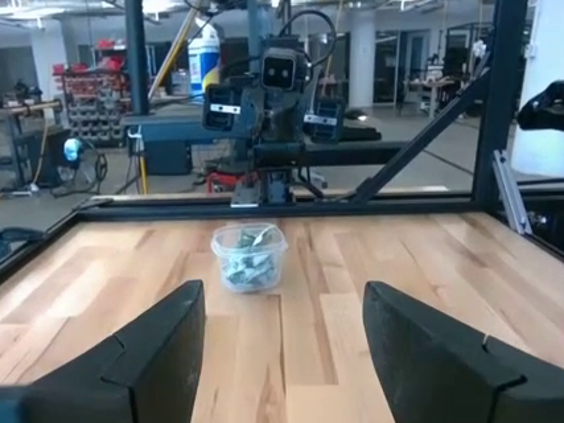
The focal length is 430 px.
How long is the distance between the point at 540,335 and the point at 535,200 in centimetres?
33.8

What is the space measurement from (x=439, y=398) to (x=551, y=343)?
0.404m

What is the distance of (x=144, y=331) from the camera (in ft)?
0.243

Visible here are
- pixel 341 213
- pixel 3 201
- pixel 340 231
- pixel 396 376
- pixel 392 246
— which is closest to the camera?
pixel 396 376

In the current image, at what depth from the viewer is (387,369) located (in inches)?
3.65

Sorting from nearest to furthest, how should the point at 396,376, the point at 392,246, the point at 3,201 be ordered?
the point at 396,376, the point at 392,246, the point at 3,201

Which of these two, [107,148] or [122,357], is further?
[107,148]

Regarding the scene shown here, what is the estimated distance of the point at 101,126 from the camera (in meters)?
3.404

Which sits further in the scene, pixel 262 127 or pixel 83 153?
pixel 83 153

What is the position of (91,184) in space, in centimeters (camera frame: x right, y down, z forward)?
(-146.8, -21.0, 319.2)

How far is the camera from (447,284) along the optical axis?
0.498 metres

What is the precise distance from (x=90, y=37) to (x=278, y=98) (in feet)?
12.354

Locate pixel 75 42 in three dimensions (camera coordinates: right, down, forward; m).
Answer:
(-1.842, -1.505, 3.704)

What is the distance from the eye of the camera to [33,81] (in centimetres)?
369.8

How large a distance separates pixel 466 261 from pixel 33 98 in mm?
3988

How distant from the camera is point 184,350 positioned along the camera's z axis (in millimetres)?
81

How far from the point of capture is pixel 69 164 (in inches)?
126.10

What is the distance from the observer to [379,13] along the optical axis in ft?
12.296

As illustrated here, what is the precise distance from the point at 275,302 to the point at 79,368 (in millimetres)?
415

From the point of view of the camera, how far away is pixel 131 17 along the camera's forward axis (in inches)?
32.20

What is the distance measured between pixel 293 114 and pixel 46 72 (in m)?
3.952

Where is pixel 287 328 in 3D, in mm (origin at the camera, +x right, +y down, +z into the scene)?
(4, 116, 424)
